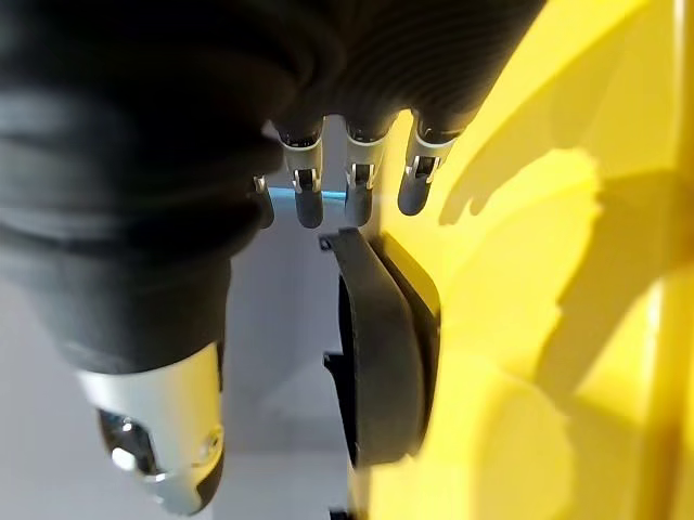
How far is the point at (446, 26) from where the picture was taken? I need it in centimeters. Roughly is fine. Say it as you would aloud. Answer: Six centimetres
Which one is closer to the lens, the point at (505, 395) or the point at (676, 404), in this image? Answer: The point at (676, 404)
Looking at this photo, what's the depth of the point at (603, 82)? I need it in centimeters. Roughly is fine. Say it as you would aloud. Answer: Twelve centimetres
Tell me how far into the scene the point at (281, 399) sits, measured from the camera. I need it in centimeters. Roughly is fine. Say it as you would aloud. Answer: Eighty-five centimetres
